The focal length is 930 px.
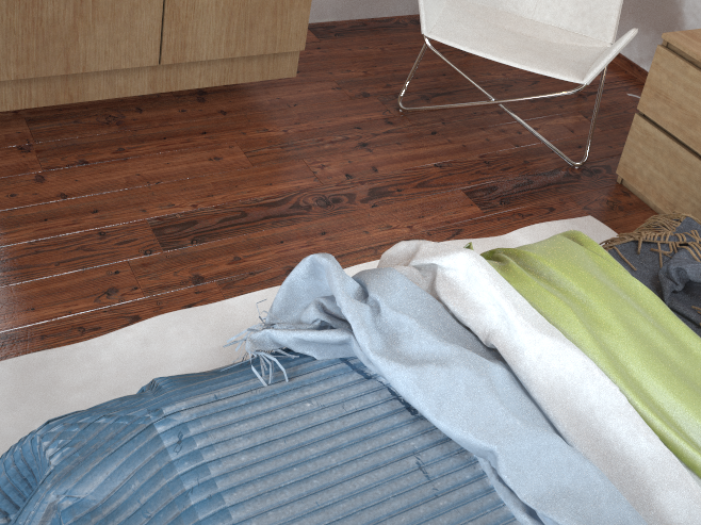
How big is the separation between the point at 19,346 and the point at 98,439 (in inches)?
21.7

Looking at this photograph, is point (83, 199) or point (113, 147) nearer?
point (83, 199)

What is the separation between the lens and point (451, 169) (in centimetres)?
275

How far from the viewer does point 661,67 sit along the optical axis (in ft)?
8.34

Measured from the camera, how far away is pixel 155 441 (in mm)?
1511

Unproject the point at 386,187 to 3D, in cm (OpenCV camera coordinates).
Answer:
(10, -21, 263)

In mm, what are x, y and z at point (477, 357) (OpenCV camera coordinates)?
(210, 152, 1590)

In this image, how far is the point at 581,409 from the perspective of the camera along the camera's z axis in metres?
1.59

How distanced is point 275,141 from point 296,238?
0.45 meters

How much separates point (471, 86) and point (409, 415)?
6.00ft

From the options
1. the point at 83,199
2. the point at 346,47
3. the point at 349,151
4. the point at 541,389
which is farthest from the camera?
the point at 346,47

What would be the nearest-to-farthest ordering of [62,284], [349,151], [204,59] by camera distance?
[62,284]
[204,59]
[349,151]

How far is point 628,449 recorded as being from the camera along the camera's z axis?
5.04 ft

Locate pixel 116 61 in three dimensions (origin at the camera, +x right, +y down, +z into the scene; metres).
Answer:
(-0.62, -0.53, 2.45)

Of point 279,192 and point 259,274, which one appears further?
point 279,192

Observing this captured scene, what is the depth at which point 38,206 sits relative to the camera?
2355 mm

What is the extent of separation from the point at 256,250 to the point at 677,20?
6.10 ft

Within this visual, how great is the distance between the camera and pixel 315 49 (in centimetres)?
323

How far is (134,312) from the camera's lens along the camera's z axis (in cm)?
213

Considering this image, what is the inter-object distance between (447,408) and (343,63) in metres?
1.89

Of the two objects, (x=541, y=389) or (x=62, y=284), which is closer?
(x=541, y=389)

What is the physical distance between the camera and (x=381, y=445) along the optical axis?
1545 millimetres

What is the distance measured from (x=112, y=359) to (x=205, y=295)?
28cm
